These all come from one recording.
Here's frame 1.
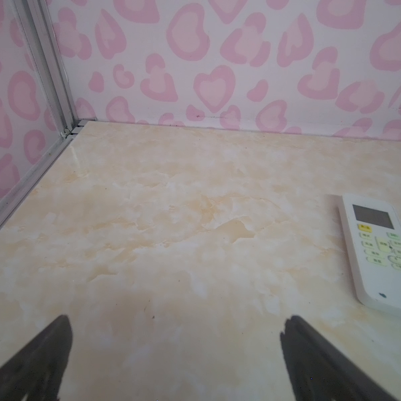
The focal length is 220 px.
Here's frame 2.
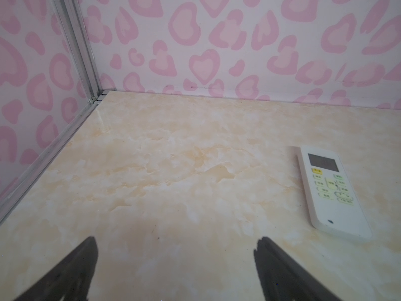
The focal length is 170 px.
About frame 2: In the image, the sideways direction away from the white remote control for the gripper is left.
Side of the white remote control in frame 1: right.
